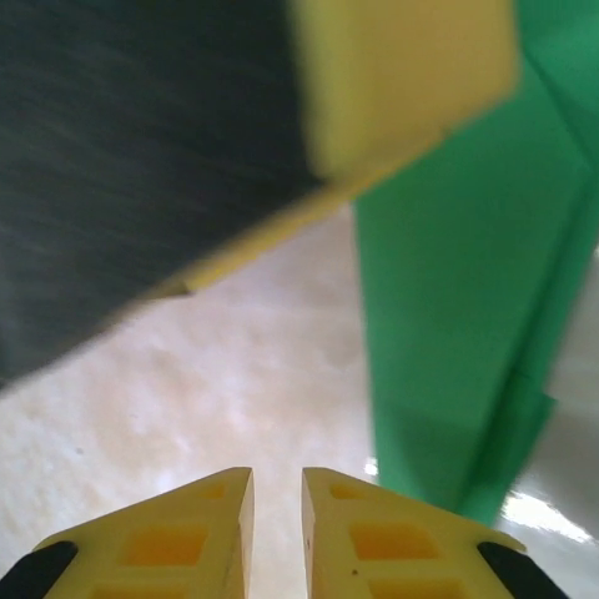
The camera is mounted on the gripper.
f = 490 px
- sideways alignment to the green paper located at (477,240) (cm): 4 right
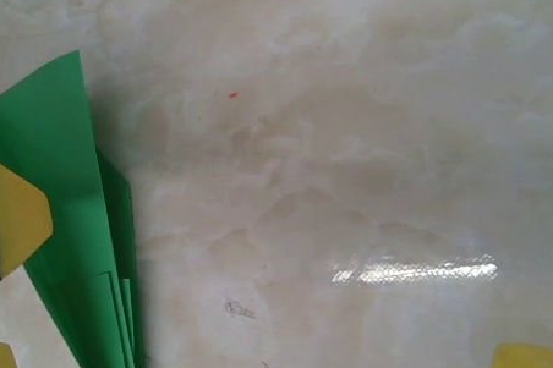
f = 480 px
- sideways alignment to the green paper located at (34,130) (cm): 9 left
